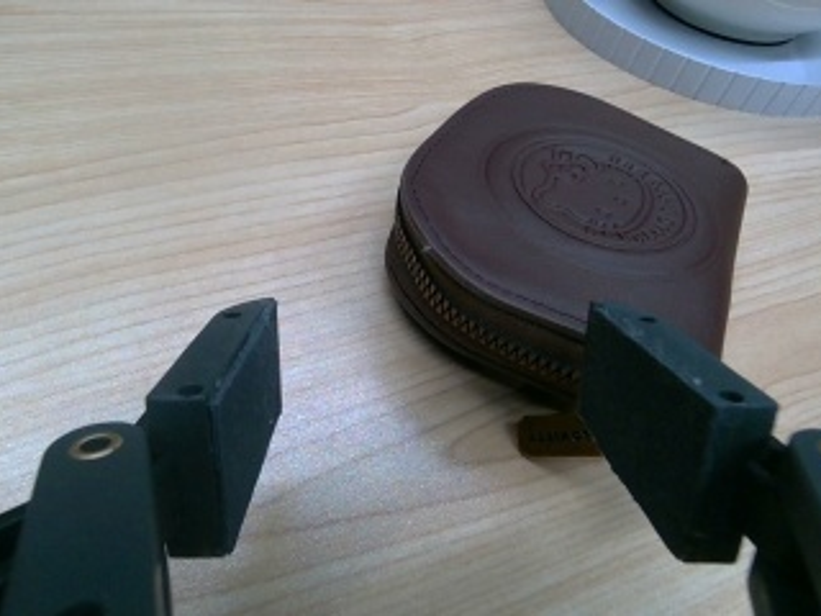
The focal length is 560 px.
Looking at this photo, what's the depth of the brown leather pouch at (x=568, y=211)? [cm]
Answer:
Approximately 13.8 centimeters.
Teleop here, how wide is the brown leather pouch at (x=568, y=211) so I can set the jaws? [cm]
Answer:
The brown leather pouch at (x=568, y=211): about 8.3 centimeters.
